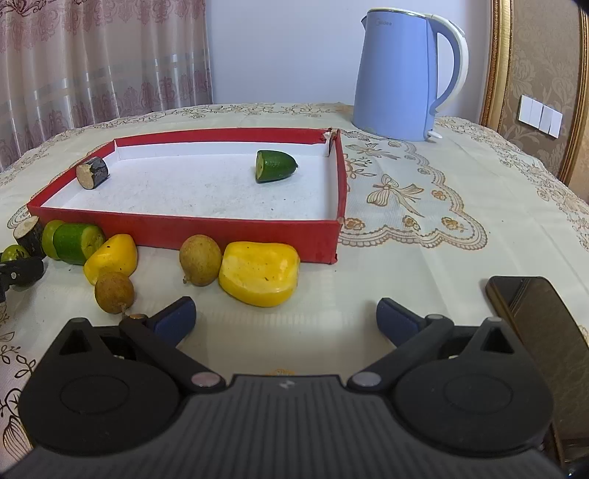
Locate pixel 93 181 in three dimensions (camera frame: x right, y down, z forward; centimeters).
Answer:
(-22.9, -6.2, 26.4)

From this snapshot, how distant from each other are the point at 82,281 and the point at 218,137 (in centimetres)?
23.3

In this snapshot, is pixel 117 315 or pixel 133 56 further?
pixel 133 56

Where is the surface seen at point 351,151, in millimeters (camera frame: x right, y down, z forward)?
(87, -108, 347)

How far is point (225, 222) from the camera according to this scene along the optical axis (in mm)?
163

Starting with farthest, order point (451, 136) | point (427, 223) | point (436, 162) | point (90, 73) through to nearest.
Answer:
point (90, 73) → point (451, 136) → point (436, 162) → point (427, 223)

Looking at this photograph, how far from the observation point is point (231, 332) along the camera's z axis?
0.141 metres

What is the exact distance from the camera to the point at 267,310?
153 mm

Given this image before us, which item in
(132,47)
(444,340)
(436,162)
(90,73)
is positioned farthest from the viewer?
(132,47)

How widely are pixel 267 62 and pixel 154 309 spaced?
1.195 metres

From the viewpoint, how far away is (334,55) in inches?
35.92

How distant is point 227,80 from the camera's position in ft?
3.840

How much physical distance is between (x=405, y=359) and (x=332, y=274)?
113 mm

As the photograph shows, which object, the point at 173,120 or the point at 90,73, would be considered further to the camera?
the point at 90,73

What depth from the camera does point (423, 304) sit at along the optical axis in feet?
0.498

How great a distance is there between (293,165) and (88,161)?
0.246 metres

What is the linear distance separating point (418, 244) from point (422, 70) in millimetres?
324

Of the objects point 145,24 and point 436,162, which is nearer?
point 436,162

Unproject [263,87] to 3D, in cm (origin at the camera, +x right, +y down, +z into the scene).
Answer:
(-10.6, -66.1, 112.2)

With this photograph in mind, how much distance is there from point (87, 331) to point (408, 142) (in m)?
0.463

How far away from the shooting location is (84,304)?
147 millimetres

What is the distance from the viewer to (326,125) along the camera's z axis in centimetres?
44.5

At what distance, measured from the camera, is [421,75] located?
345mm
